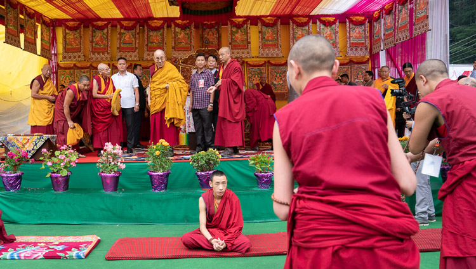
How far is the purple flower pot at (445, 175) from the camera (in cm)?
465.2
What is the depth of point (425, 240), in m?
3.555
